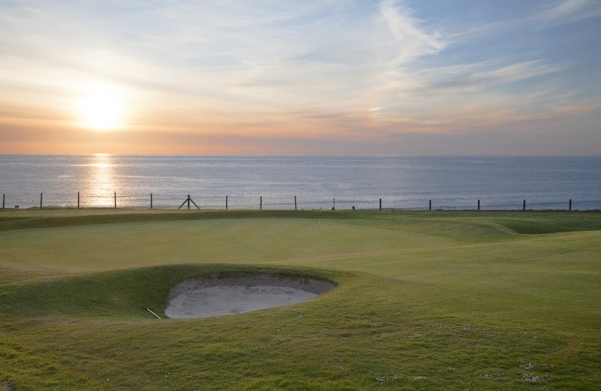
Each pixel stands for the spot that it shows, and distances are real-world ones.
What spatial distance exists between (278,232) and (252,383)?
1984cm

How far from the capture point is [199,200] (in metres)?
78.2

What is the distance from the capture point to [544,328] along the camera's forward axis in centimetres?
871

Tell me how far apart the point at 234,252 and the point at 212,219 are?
1253 cm

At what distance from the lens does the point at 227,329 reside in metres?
9.53

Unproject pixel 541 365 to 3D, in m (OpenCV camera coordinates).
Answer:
(4.05, 2.87, 7.25)

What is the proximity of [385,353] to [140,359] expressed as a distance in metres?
4.56

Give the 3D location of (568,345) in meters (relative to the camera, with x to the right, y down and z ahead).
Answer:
(4.94, 2.76, 7.94)

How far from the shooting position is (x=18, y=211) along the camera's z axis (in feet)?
123

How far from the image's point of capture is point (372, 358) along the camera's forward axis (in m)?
7.79

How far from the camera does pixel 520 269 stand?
1439 centimetres

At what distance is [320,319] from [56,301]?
7776 millimetres

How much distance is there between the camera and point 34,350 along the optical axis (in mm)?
8641

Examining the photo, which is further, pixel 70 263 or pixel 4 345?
pixel 70 263

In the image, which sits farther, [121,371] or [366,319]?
[366,319]

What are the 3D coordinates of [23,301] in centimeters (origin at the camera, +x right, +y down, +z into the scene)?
(-770, 294, 1197)

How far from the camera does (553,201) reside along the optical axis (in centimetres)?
7781

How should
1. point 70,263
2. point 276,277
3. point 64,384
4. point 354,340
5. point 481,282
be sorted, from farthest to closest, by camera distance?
point 70,263 → point 276,277 → point 481,282 → point 354,340 → point 64,384

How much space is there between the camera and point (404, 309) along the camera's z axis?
10.5 m

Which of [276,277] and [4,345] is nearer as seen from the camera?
[4,345]

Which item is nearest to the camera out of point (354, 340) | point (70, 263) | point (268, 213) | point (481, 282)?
point (354, 340)

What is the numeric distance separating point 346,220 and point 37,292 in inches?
938

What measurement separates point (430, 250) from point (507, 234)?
276 inches
